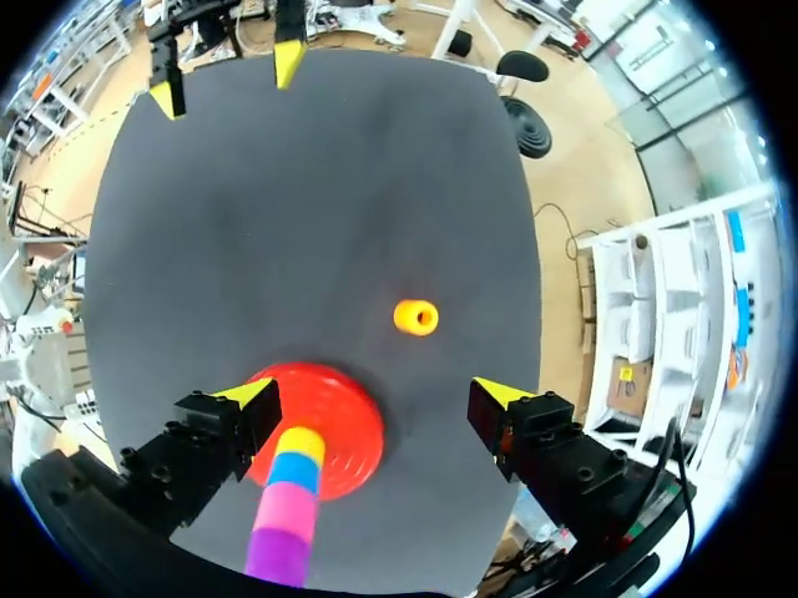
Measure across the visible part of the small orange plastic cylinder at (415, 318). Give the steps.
Physical size ~ 2.9 cm
Edge pixels: (413, 334), (418, 301)
Apparent size = sqrt((418 - 413)**2 + (334 - 301)**2) = 33 px
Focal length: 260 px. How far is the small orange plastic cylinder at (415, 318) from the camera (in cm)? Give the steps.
Depth = focal length * physical size / apparent size = 260 * 2.9 / 33 = 22.8 cm
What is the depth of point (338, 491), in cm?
22.5
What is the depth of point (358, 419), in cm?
23.7
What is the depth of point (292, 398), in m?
0.229
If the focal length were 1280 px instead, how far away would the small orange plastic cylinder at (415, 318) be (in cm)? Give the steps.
Depth = focal length * physical size / apparent size = 1280 * 2.9 / 33 = 112.5 cm
